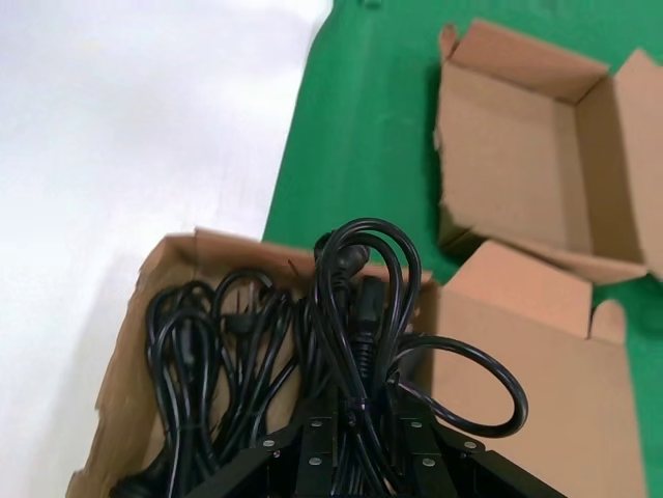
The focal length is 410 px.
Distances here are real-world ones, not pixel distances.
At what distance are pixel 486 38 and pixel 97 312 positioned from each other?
18.14 inches

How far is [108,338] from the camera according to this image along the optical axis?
0.971 ft

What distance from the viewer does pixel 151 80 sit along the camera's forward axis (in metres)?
0.377

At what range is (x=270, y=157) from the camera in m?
0.378

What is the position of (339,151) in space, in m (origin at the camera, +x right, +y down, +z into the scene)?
(0.005, -0.096, 0.392)

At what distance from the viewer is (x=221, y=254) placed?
0.299 meters

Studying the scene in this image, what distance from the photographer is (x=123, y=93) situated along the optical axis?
0.366 m

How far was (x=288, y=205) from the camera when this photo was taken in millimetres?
361

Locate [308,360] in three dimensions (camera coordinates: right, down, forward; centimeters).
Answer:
(-1.9, 7.9, 29.5)

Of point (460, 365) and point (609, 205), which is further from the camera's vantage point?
point (609, 205)

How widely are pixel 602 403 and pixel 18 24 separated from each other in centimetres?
62.4

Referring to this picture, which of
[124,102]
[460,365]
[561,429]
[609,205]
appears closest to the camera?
[460,365]

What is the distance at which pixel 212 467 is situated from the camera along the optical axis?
0.811 feet

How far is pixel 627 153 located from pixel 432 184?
0.210 m

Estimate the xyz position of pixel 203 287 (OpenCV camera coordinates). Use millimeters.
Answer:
(-99, 28, 307)

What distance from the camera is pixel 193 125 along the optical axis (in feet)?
1.220

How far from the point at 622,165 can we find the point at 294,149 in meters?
0.337

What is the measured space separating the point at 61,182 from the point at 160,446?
0.726 ft

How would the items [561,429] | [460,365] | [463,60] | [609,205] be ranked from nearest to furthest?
1. [460,365]
2. [561,429]
3. [609,205]
4. [463,60]

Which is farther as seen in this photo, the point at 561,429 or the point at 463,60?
the point at 463,60

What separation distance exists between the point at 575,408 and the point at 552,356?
0.150 ft

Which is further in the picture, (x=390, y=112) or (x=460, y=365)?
(x=390, y=112)

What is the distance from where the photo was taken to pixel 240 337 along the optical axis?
0.295 m
